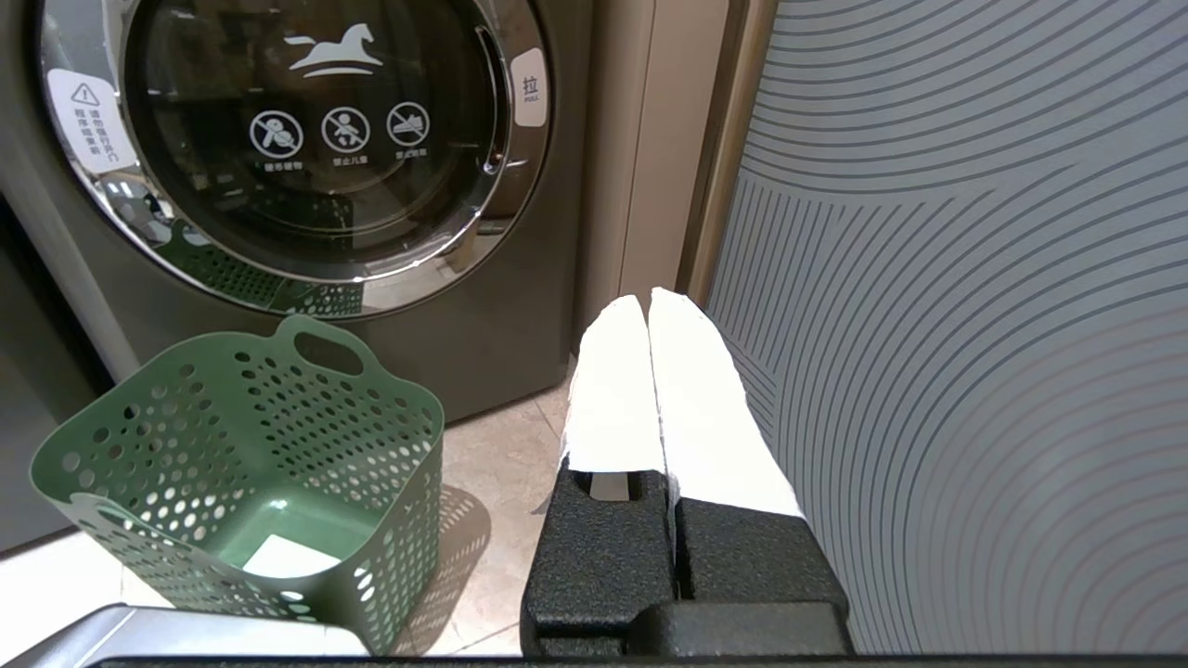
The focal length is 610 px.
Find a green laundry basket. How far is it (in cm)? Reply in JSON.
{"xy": [251, 464], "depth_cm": 90.2}
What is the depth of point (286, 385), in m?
0.829
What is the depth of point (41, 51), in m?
0.561
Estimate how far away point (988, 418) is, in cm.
43.6
